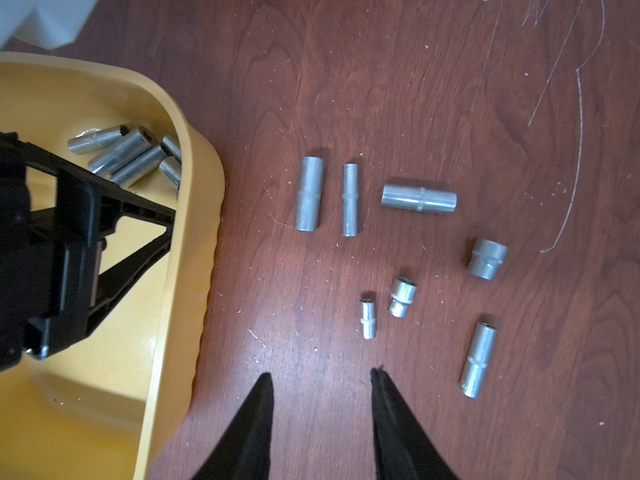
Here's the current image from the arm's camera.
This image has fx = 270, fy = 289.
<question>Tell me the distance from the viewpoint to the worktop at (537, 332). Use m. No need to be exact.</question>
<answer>0.18m.</answer>
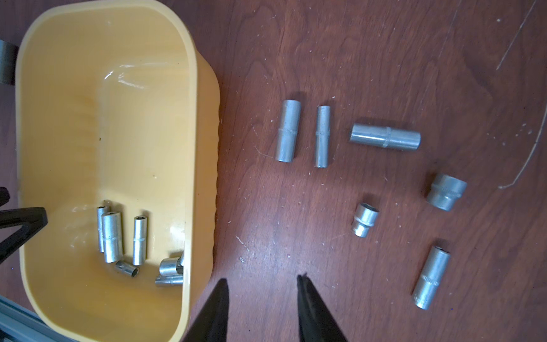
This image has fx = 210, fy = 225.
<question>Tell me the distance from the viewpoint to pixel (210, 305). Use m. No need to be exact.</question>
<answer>0.08m.</answer>
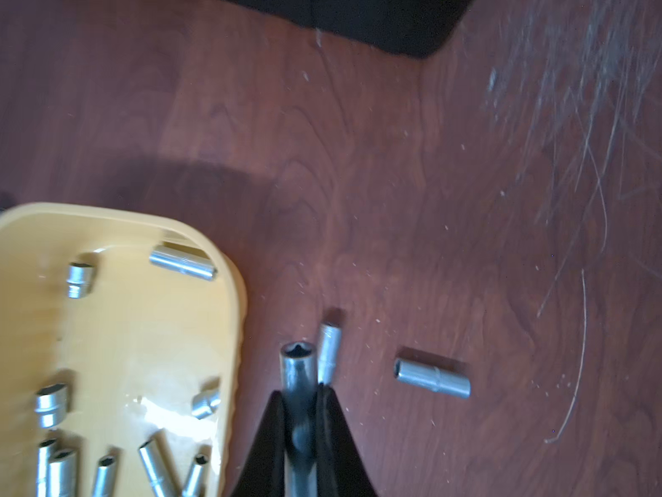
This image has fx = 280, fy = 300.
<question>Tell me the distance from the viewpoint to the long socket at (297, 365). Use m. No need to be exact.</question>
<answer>0.08m.</answer>
